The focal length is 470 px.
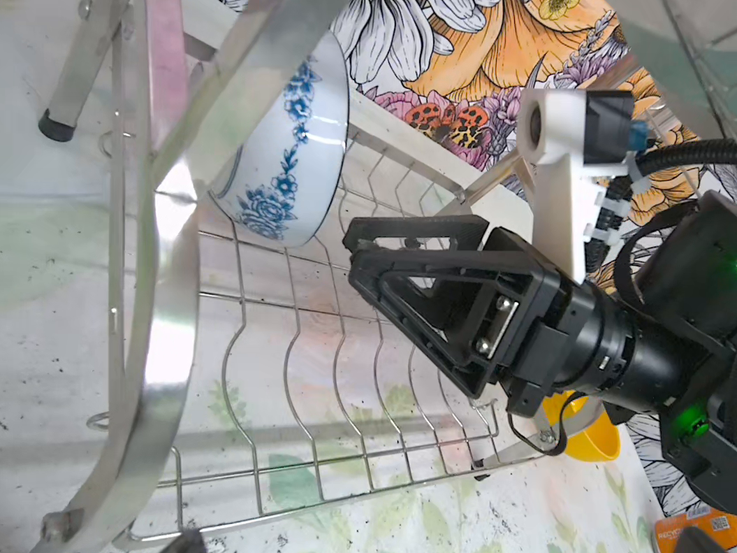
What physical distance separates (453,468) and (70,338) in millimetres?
279

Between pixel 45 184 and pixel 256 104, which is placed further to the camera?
pixel 45 184

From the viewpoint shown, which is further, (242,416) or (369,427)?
(369,427)

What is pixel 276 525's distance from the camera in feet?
0.892

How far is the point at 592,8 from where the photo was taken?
0.608 metres

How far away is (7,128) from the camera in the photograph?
29.5 cm

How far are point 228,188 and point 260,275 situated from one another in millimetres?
111

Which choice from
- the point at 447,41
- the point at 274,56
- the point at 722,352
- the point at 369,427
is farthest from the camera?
the point at 447,41

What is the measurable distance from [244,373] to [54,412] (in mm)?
96

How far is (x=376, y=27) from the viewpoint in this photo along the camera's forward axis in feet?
1.915

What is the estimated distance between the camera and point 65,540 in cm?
14.6

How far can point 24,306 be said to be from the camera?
25.3 cm

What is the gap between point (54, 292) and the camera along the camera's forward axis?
265 mm

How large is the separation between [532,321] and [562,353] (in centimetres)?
1.9

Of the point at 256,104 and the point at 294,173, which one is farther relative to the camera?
the point at 294,173

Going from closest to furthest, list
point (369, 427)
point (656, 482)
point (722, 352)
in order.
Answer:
point (722, 352), point (369, 427), point (656, 482)

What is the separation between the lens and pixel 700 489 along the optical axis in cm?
22.8

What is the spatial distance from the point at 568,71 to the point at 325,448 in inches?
25.15

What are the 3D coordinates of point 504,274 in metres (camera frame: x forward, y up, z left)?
(0.203, 0.001, -0.061)

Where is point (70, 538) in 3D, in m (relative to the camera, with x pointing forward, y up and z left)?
(0.145, -0.069, 0.081)

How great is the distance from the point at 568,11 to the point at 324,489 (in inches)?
24.54

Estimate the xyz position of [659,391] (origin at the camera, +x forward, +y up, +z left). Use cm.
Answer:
(24.6, -6.1, -16.7)

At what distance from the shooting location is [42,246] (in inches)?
10.76
